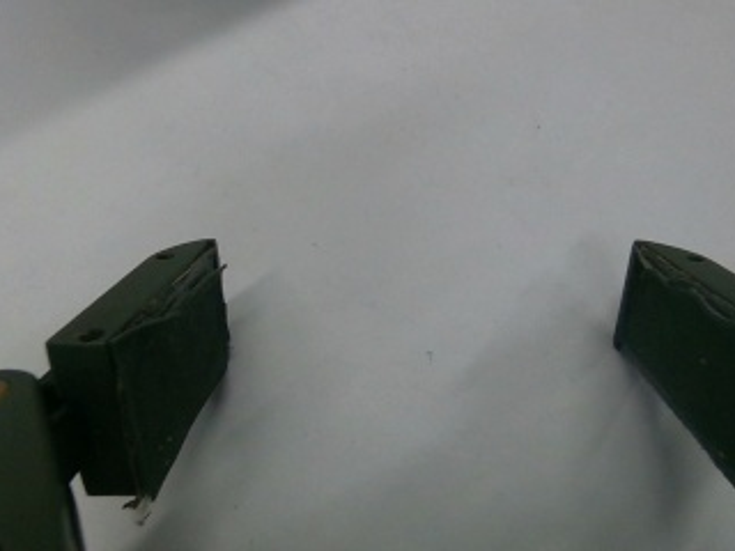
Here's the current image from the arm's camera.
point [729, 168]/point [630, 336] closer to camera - point [630, 336]
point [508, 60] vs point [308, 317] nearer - point [308, 317]
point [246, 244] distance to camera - 0.11 meters
